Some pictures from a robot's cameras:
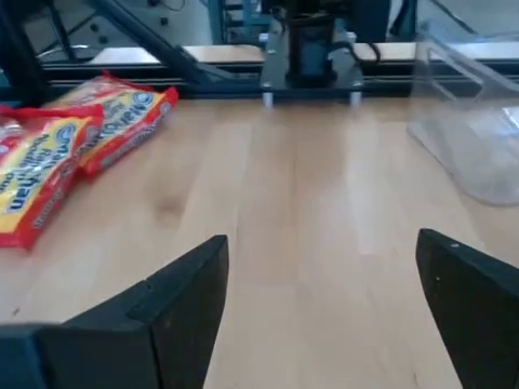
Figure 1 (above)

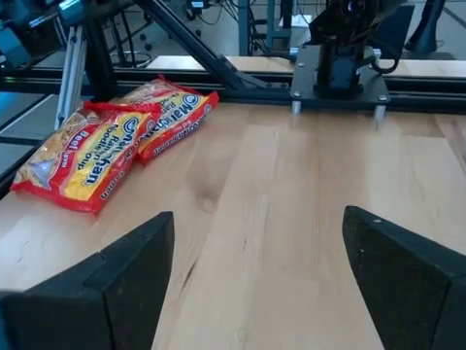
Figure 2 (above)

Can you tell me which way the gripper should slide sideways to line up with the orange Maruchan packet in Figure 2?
Left
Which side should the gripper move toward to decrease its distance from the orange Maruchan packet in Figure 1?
Left
